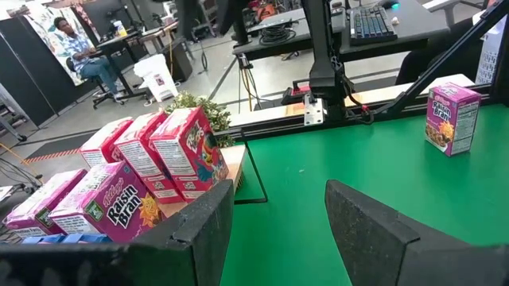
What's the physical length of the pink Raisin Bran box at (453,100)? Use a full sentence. The object referred to as the pink Raisin Bran box at (453,100) is roughly 12.7cm long.
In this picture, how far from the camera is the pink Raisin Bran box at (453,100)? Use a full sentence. The camera is separated from the pink Raisin Bran box at (453,100) by 43.6cm.
